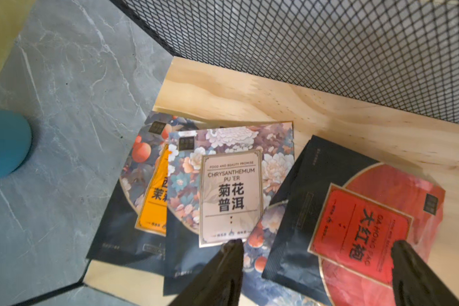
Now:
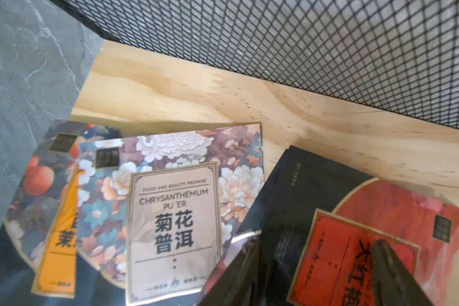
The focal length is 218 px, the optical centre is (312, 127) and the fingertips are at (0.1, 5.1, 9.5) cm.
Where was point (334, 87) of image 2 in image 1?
[345, 88]
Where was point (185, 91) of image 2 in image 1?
[232, 92]
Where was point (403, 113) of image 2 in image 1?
[404, 109]
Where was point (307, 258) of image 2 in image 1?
[322, 220]
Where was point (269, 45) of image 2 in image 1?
[290, 54]
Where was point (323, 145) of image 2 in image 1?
[335, 133]
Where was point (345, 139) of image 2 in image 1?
[351, 127]
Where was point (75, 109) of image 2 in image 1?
[156, 106]
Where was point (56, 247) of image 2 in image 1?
[151, 198]
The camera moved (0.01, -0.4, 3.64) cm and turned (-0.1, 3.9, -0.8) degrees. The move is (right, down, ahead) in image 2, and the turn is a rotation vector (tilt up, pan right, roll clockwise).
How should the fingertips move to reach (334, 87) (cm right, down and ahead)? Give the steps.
Match in image 1: (345, 88)
Lens distortion: small
Corrected for the turn = (345, 88) rotated by (0.1, -3.9, 0.8) degrees = (330, 88)
Shift in x = 330 - 334 = -4 px, too small to triangulate
Depth ≈ 10.5 cm
Right of the camera = (x - centre x) · depth / focal length = (334 - 312) · 10.5 / 218 = 1.1 cm
Down from the camera = (y - centre y) · depth / focal length = (87 - 127) · 10.5 / 218 = -1.9 cm
Offset = (right, down, depth) - fingertips = (1.1, -1.9, 10.5) - (0.1, 5.1, 9.5) = (1.0, -7.0, 1.0) cm
Would closing now pinch that exact spot? no
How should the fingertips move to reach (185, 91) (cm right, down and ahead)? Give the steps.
Match in image 1: (232, 92)
Lens distortion: small
Corrected for the turn = (232, 92) rotated by (0.1, -3.9, 0.8) degrees = (215, 89)
Shift in x = 215 - 185 = 30 px
Pixels from centre = 215 - 312 = -97 px
Depth = (focal length · move right - pixels from centre · move ahead) / shift = (218 · 0.01 - (-97) · 3.64) / 30 = (2.18 - (-353.08)) / 30 = 355.26 / 30 = 11.8 cm
Right of the camera = (x - centre x) · depth / focal length = (185 - 312) · 11.8 / 218 = -6.9 cm
Down from the camera = (y - centre y) · depth / focal length = (91 - 127) · 11.8 / 218 = -1.9 cm
Offset = (right, down, depth) - fingertips = (-6.9, -1.9, 11.8) - (0.1, 5.1, 9.5) = (-7.0, -7.0, 2.3) cm
Would closing now pinch that exact spot? no
